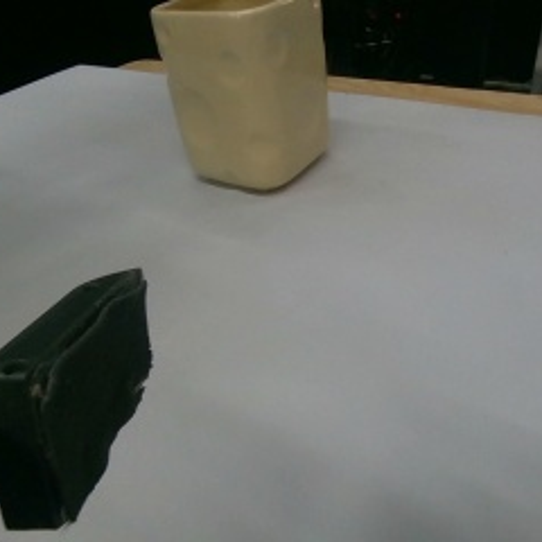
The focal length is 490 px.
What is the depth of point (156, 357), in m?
0.221
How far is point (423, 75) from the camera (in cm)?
178.2
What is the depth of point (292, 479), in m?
0.170
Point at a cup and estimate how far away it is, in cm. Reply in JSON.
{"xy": [245, 91], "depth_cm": 27.5}
